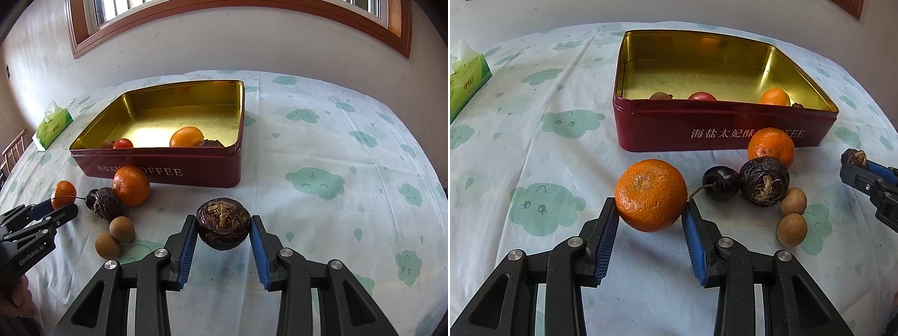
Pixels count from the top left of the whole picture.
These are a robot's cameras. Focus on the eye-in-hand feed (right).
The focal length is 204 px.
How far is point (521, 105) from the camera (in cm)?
21.7
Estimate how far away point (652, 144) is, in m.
0.165
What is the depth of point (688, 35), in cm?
25.5
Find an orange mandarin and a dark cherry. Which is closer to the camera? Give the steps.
Orange mandarin: at (651, 195), depth ~ 10.2 cm
Dark cherry: at (721, 183), depth ~ 13.0 cm
Comparison: 10.2 < 13.0
Closer to the camera: orange mandarin
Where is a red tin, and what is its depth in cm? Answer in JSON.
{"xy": [715, 128], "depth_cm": 15.3}
